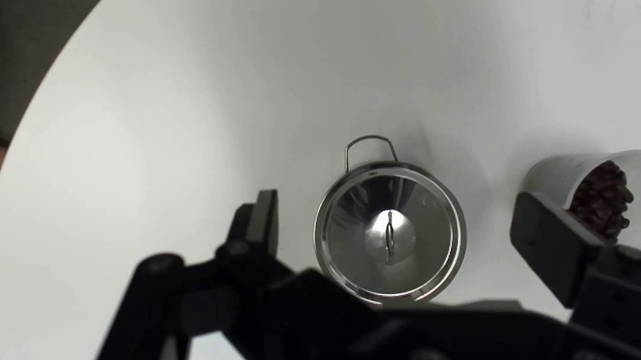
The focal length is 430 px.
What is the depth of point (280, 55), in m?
0.357
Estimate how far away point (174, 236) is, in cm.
37.2
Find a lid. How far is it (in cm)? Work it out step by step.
Position in the image: (389, 223)
Opposite edges: (331, 188), (452, 276)
Size in pixels = sqrt((452 - 331)**2 + (276 - 188)**2) = 150 px
Physical size ~ 10.1 cm
Distance = focal length * physical size / size in pixels = 430 * 10.1 / 150 = 29.0 cm
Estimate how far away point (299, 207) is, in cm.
36.3
